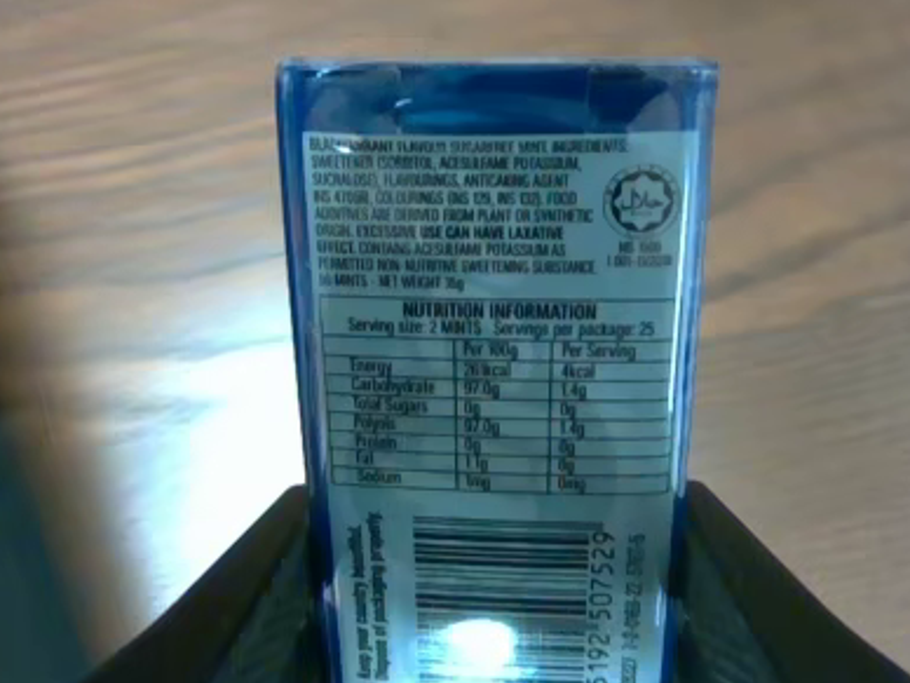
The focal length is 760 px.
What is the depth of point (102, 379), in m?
0.245
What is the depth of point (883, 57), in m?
0.203
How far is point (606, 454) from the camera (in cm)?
7.4
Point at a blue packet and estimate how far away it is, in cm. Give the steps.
Pixel: (498, 181)
Endpoints: (299, 375), (693, 375)
Apparent size = 693 - 299 = 394 px
Real size: about 3.8 cm
Distance = focal length * real size / apparent size = 760 * 3.8 / 394 = 7.3 cm
